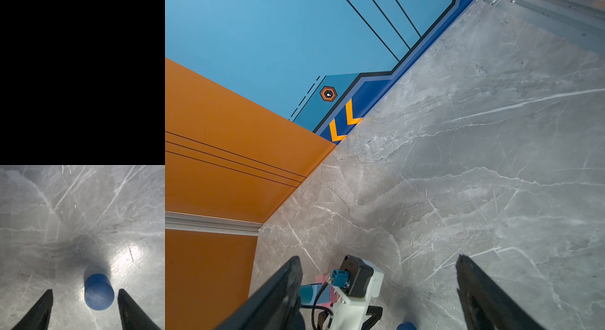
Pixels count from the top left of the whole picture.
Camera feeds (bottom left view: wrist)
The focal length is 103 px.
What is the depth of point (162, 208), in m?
0.10
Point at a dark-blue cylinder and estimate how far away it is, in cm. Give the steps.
Location: (99, 294)
Opposite edges: (84, 292), (114, 291)
Apparent span = sqrt((114 - 84)^2 + (292 - 291)^2) = 30 px
Physical span: about 2.9 cm
Distance from the camera = focal length * physical span / apparent span = 103 * 2.9 / 30 = 10.0 cm
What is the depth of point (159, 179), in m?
0.10
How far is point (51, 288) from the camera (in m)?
0.11
